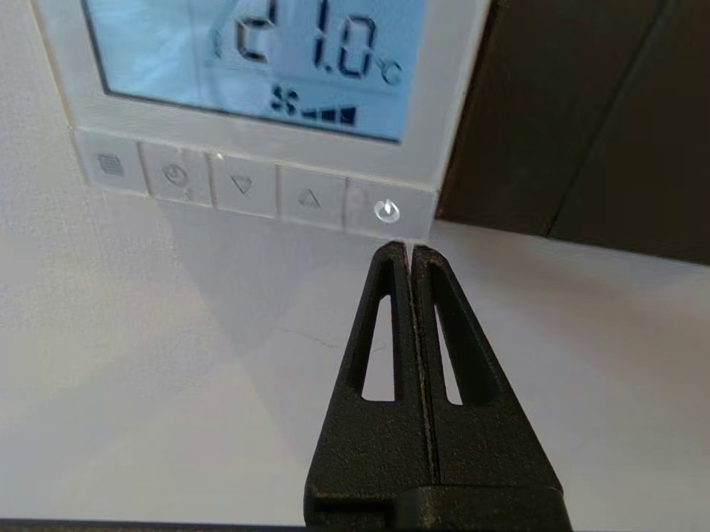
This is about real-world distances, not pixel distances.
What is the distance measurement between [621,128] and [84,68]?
4.36 inches

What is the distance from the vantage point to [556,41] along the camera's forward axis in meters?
0.09

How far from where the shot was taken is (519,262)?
137mm

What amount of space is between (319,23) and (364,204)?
1.54 inches

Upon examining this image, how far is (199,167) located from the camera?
0.11 meters

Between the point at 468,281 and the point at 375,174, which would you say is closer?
the point at 375,174

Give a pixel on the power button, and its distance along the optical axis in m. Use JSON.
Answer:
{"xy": [387, 212], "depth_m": 0.111}

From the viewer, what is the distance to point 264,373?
0.614 ft

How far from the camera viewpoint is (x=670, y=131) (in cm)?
9.6

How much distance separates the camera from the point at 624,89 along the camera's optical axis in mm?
92

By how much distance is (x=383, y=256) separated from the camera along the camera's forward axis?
0.12m

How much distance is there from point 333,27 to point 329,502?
0.08m

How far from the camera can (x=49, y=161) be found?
0.14 m

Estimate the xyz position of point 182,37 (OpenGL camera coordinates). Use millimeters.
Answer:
(-33, 43, -92)

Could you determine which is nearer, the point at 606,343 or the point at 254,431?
the point at 606,343

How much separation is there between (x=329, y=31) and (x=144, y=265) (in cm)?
10.4

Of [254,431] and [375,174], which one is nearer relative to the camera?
[375,174]

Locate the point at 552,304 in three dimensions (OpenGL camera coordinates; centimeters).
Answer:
(6.1, -1.2, -14.6)
